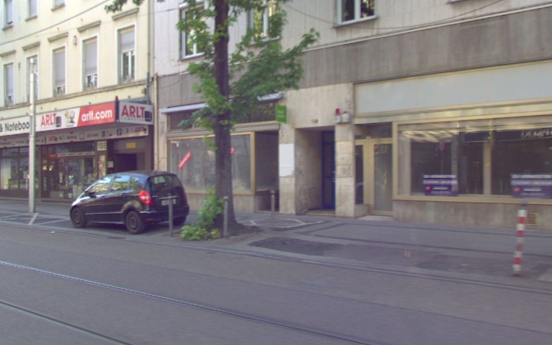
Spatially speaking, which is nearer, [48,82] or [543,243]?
[543,243]

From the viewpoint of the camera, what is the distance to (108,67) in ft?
72.4

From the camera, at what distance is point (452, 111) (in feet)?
45.2

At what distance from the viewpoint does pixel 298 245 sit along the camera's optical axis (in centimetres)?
1169

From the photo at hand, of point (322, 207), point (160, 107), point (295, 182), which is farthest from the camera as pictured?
point (160, 107)

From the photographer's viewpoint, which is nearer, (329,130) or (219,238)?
(219,238)

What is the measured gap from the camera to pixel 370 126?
49.6 ft

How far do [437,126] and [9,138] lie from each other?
1909cm

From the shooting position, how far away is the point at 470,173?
72.0 ft

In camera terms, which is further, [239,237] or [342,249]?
[239,237]

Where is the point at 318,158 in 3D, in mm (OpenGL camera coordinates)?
(1334, 461, -17536)

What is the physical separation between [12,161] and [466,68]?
23.1m

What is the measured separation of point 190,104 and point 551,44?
1128 centimetres

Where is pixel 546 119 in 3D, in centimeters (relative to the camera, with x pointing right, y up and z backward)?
(601, 115, -1269)

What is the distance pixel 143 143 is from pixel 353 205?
971cm

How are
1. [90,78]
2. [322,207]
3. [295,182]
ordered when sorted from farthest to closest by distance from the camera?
[90,78], [322,207], [295,182]

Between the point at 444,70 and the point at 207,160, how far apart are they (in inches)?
437

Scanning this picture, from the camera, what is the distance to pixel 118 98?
21.7 m

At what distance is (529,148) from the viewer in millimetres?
21264

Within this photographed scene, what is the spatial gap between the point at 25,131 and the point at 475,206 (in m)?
18.6

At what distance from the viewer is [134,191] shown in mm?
13590

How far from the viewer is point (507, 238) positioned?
39.5 feet

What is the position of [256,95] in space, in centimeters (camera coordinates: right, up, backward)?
(-46, 165, -1176)
